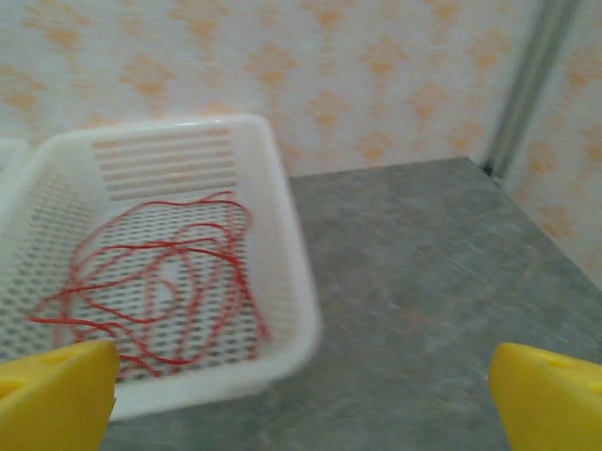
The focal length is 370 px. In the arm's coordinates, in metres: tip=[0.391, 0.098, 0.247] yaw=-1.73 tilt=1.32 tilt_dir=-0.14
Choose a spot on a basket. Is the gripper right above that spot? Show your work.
Basket: at (292, 272)
Where the gripper would land: below the image
Gap right in the image ≈ -0.015 m
Gap up in the image ≈ 0.133 m
Image right, in the arm's axes = (cos(yaw), sin(yaw)) = (cos(-1.73), sin(-1.73)) = (-0.159, -0.987)
Image up, in the arm's axes = (-sin(yaw), cos(yaw)) = (0.987, -0.159)
Move = gap right × image right + gap up × image up = -0.015 × (-0.159, -0.987) + 0.133 × (0.987, -0.159) = (0.134, -0.006) m
Goal = tip + move = (0.391, 0.098) + (0.134, -0.006) = (0.525, 0.092) m
Distance to move = √(0.134² + (-0.006)²) = 0.134 m
Lined up (within 0.02 m)? 0.134 ≥ 0.02, so no
